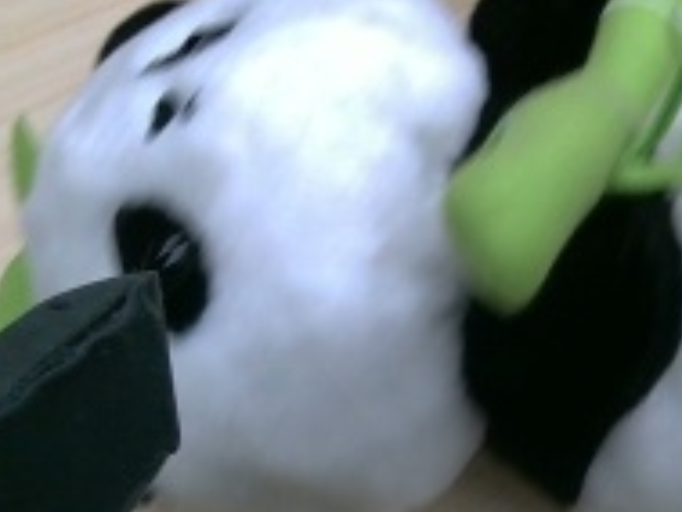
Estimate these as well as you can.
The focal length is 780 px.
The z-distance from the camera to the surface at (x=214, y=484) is 152 mm.
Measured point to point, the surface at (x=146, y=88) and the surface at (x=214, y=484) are 76 mm apart.
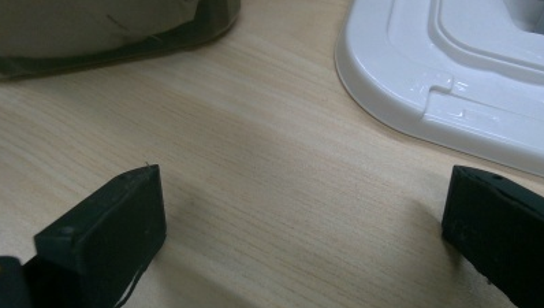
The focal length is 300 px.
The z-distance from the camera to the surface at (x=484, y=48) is 117 mm.
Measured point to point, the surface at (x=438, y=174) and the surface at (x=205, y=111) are 92 mm apart.
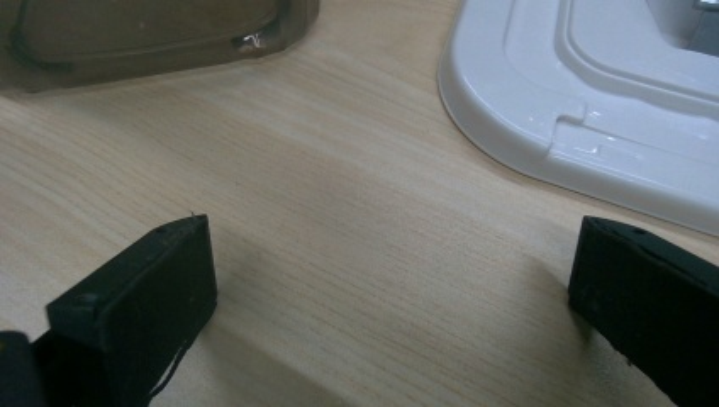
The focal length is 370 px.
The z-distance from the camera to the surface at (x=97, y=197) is 111 mm.
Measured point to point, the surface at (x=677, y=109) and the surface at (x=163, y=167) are 164 mm apart.
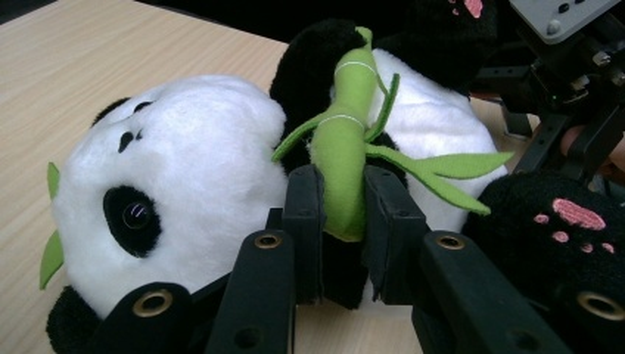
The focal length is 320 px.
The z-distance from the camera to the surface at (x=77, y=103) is 278 mm.
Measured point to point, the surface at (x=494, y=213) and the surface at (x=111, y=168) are 152 mm apart.
